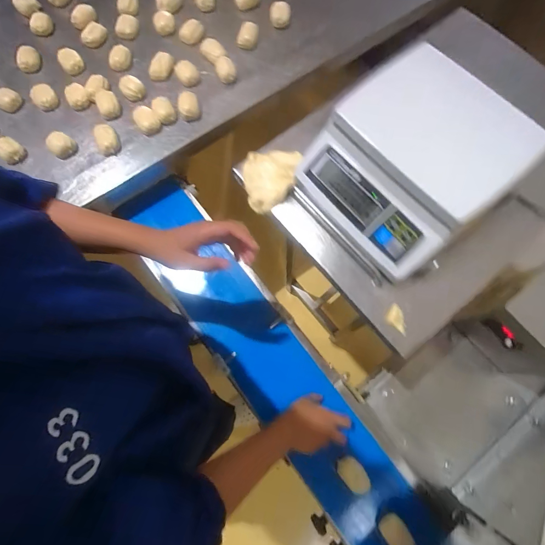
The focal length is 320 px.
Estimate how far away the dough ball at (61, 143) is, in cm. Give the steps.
Opposite edges: (49, 134), (74, 155)
Real size ~ 6.9 cm
Size in pixels = sqrt((74 - 49)**2 + (155 - 134)**2) = 33 px
Depth = focal length * real size / size in pixels = 320 * 6.9 / 33 = 66.9 cm
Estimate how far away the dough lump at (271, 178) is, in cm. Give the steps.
Opposite edges: (267, 152), (267, 213)
Real size ~ 10.6 cm
Size in pixels = 213 - 152 = 61 px
Depth = focal length * real size / size in pixels = 320 * 10.6 / 61 = 55.6 cm
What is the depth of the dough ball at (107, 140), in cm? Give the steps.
Opposite edges: (107, 124), (107, 156)
Real size ~ 6.8 cm
Size in pixels = 156 - 124 = 32 px
Depth = focal length * real size / size in pixels = 320 * 6.8 / 32 = 68.0 cm
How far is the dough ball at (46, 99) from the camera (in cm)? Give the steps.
Opposite edges: (30, 97), (58, 97)
Real size ~ 6.3 cm
Size in pixels = 58 - 30 = 28 px
Depth = focal length * real size / size in pixels = 320 * 6.3 / 28 = 72.0 cm
